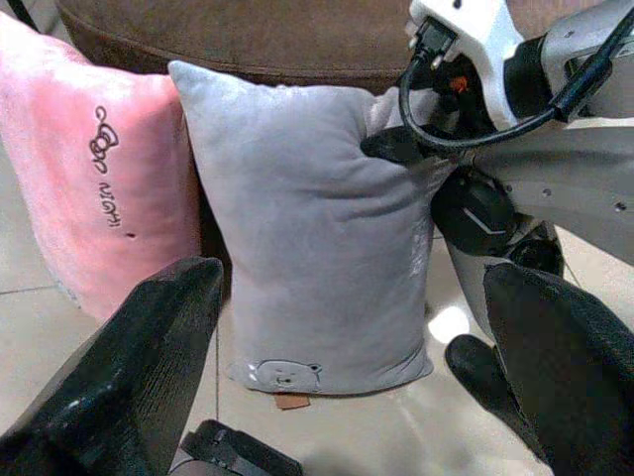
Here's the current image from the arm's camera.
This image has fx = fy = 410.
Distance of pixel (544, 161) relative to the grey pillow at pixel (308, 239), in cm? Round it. Approx. 20 centimeters
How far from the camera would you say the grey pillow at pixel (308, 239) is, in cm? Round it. Approx. 36 centimeters
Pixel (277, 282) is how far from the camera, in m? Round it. Approx. 0.40 meters
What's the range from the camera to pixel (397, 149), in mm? Approx. 316 millimeters
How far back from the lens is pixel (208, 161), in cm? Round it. Approx. 34 centimeters
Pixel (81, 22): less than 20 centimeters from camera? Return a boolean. False
